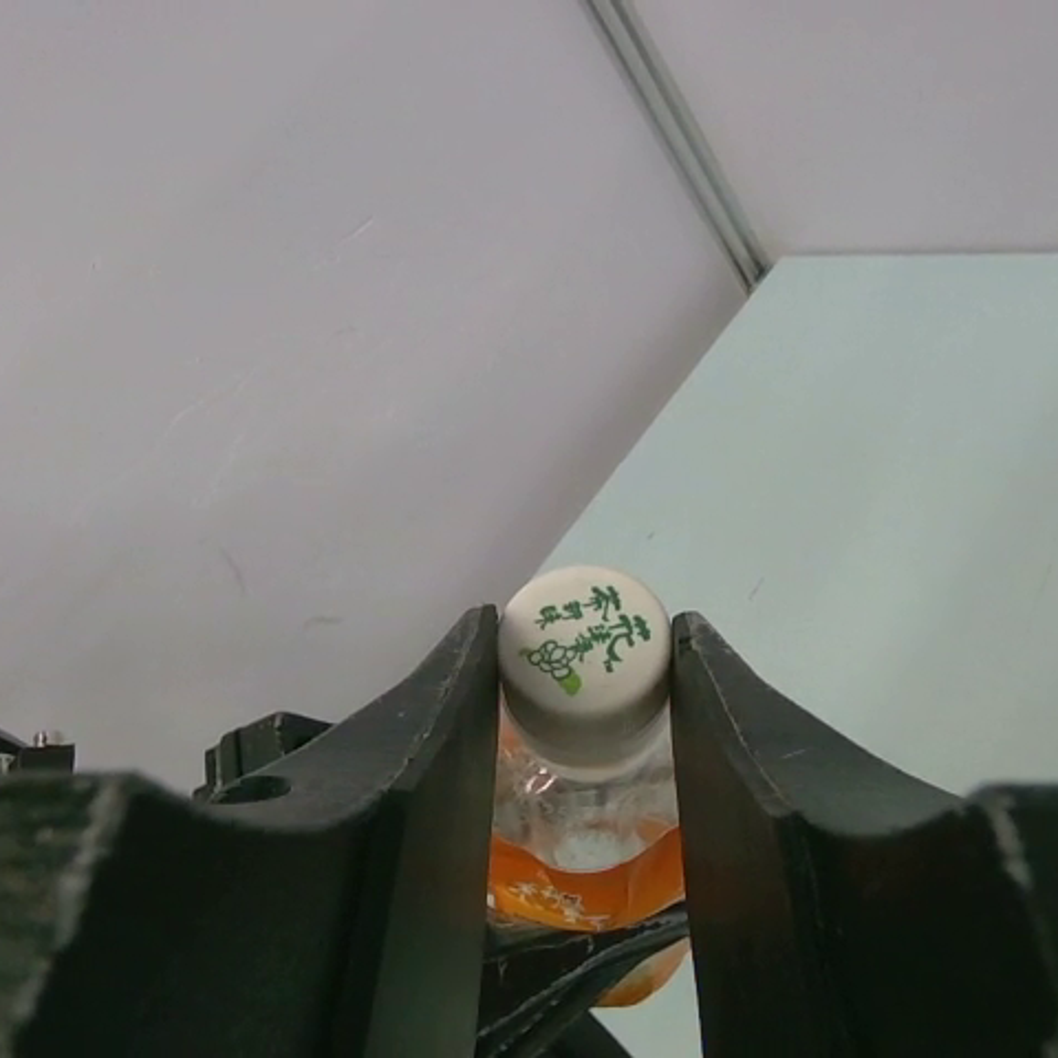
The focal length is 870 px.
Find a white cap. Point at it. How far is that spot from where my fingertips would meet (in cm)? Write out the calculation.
Where the fingertips would meet: pixel (586, 631), depth ~ 14.9 cm
White cap: pixel (587, 638), depth ~ 13.4 cm
Ahead = object depth - fingertip depth = 13.4 - 14.9 = -1.5 cm
Right of the fingertips ~ 0.0 cm
Down from the fingertips ~ -0.1 cm
Distance = sqrt(ahead**2 + right**2 + down**2) = sqrt((-1.5)**2 + 0.0**2 + (-0.1)**2) = 1.5 cm
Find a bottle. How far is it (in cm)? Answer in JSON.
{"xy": [587, 838], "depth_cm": 16.0}
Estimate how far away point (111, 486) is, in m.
0.665
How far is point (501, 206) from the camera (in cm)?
81.1
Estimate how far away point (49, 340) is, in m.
0.619
